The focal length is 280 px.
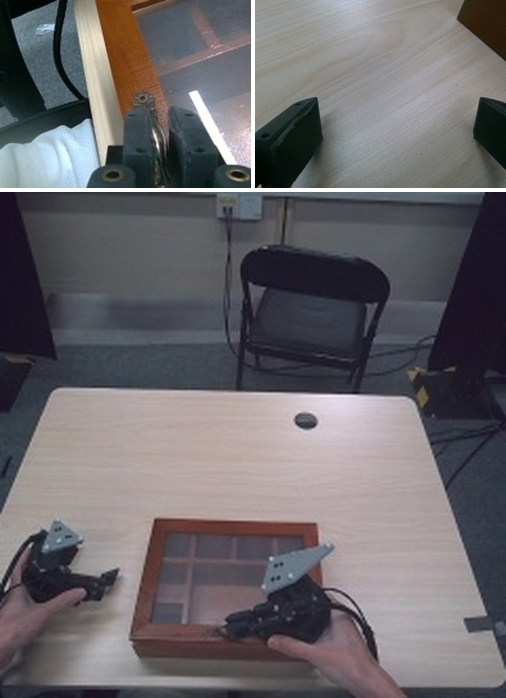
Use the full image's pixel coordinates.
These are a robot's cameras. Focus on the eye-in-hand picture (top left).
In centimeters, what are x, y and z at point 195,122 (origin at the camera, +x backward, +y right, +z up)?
(-10.1, 2.6, -1.0)

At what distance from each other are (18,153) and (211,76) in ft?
0.79

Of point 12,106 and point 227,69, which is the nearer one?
point 227,69

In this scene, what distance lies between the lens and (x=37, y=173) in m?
0.30

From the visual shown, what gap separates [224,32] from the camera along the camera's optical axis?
0.729ft

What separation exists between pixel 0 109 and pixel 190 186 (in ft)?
4.78

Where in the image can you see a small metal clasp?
(143, 99)

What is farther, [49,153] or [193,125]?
[49,153]

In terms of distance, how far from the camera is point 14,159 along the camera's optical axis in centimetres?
31.4

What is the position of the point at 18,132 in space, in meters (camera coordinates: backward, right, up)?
(-0.453, -0.173, -0.063)

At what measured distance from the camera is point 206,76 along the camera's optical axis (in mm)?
201

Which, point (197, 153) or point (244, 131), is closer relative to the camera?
point (197, 153)

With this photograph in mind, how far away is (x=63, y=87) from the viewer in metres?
1.32

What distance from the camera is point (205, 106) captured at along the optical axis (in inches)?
7.37

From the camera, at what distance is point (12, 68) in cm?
42.8

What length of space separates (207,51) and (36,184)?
0.720 ft

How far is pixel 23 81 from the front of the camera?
17.81 inches

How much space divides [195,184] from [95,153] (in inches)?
8.87
